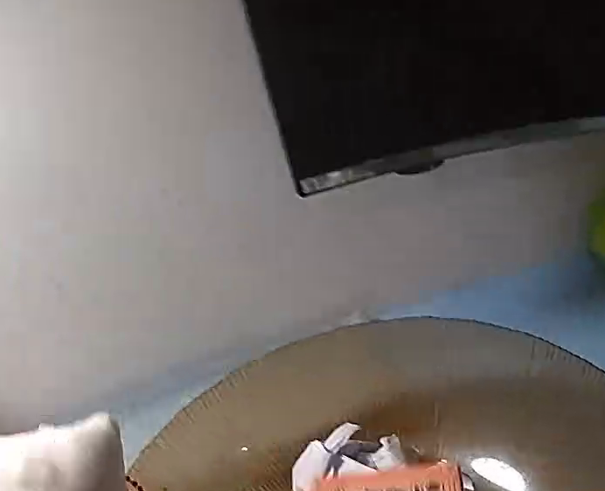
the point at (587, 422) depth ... 22.0 cm
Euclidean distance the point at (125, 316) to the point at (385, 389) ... 21.2 cm
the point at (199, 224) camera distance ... 37.8 cm
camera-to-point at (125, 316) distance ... 39.6 cm
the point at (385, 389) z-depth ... 29.3 cm
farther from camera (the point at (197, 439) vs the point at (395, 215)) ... the point at (395, 215)
